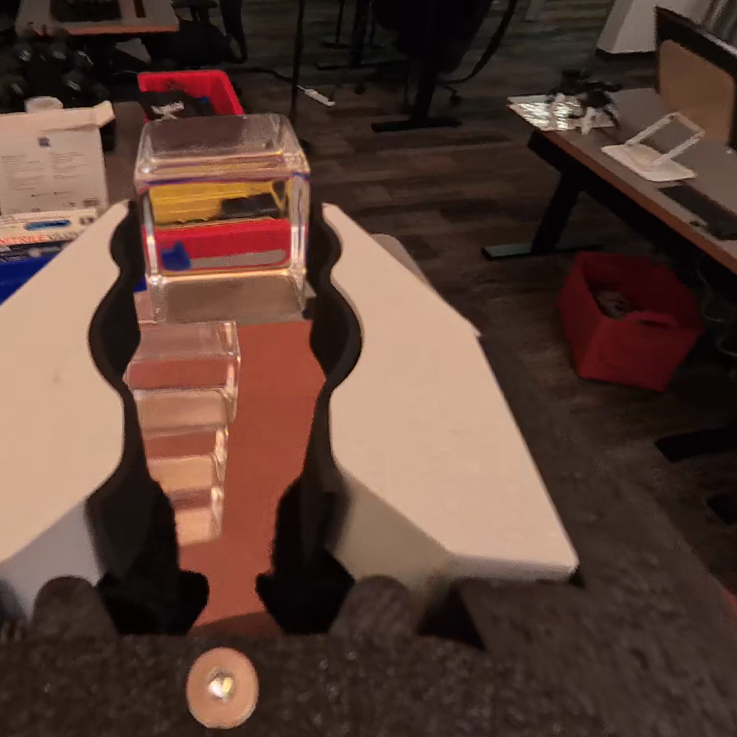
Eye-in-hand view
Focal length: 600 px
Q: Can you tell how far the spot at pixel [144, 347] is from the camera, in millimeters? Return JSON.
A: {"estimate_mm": 195}
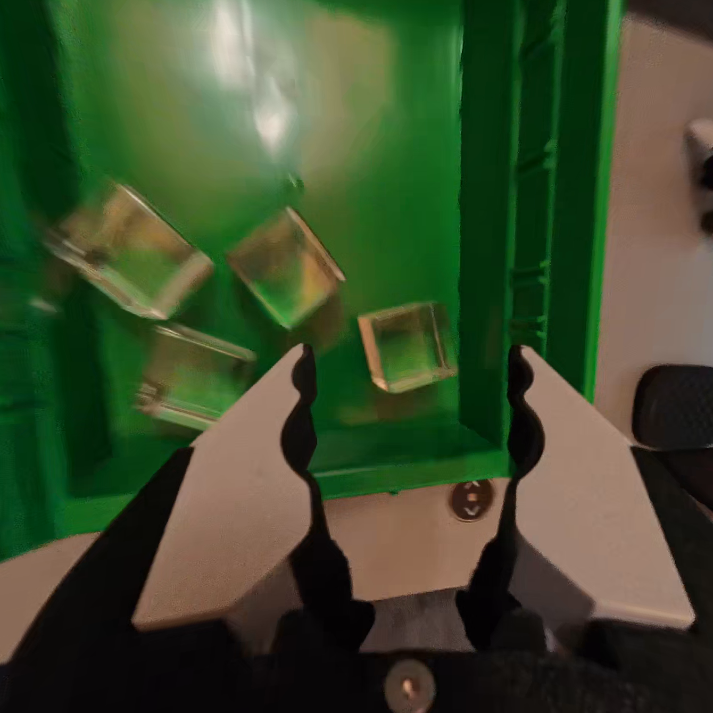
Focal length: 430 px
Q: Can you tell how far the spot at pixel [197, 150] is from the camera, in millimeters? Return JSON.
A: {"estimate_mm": 221}
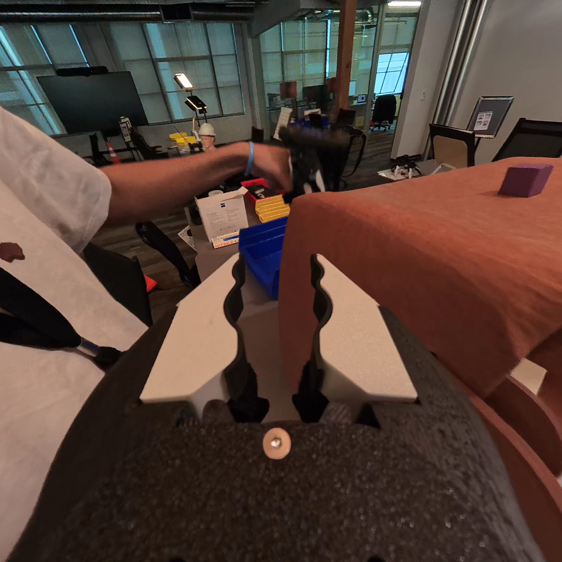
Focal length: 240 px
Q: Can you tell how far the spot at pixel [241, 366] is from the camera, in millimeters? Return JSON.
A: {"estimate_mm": 72}
